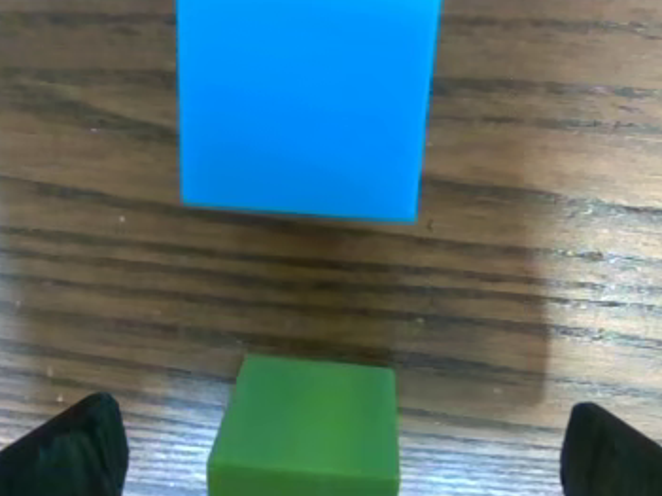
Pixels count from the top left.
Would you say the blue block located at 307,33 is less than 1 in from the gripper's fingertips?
no
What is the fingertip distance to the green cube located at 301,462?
about 1.8 cm
